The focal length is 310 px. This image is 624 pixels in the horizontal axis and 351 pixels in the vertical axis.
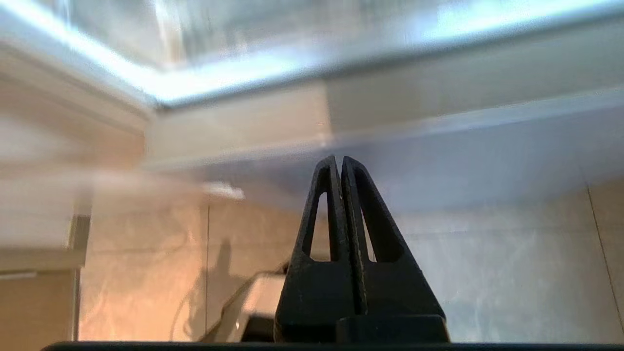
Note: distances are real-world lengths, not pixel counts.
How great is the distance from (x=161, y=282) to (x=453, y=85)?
127.4cm

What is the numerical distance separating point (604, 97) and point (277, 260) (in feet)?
3.078

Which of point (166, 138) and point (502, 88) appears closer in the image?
point (502, 88)

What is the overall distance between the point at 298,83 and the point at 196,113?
0.379 ft

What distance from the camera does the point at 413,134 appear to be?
27.5cm

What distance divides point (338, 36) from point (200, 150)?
0.176m

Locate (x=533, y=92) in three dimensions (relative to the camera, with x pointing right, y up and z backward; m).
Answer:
(0.172, 0.065, -0.240)

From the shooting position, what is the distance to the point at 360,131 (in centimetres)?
27.7

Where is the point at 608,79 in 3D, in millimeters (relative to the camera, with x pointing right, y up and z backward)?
(218, 71, -228)

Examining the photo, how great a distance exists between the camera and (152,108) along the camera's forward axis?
350mm

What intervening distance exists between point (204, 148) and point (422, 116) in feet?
0.700

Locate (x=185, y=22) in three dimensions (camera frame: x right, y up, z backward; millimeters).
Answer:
(-103, 125, -255)

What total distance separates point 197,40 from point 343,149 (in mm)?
160

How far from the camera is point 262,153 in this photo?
304mm

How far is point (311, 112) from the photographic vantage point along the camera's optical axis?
0.292 m

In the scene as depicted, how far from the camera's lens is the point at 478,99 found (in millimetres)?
251

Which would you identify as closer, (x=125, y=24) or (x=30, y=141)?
(x=125, y=24)

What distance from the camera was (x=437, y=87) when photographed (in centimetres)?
26.3

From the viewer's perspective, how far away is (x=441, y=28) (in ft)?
0.831

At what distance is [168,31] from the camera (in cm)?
26.1

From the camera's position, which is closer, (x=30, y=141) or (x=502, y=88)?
(x=502, y=88)
